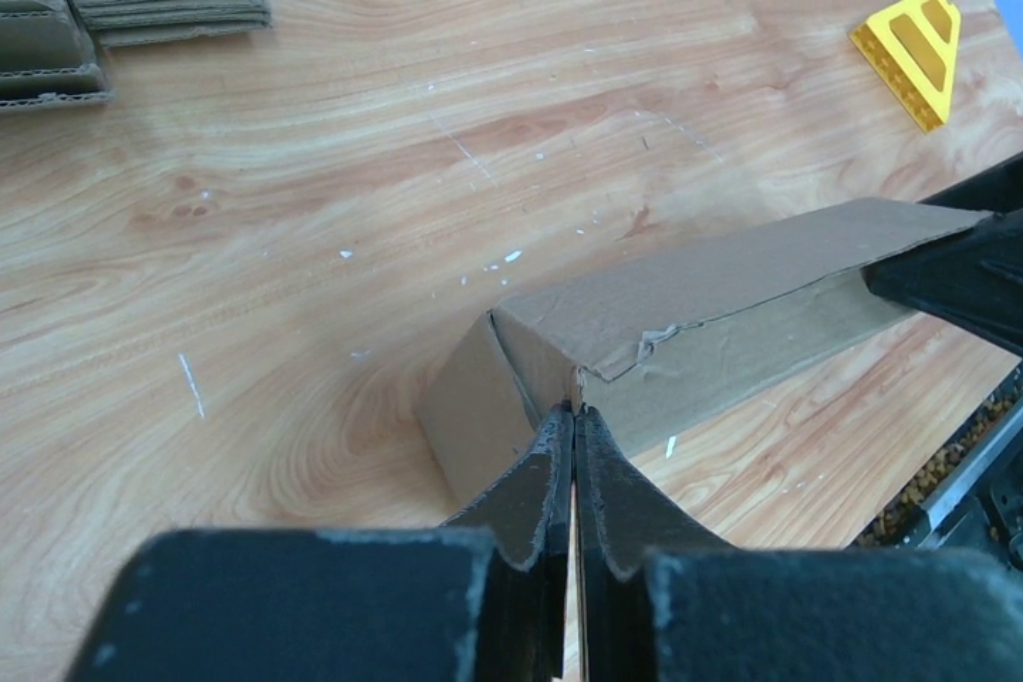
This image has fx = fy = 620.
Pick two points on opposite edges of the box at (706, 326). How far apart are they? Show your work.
True size ≈ 5.1 cm
Edge pixels: (683, 247), (730, 405)
Size in pixels = √((730 - 683)² + (405 - 247)²) = 165 px
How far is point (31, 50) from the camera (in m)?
0.155
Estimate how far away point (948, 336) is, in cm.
41.4
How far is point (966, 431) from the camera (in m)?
0.412
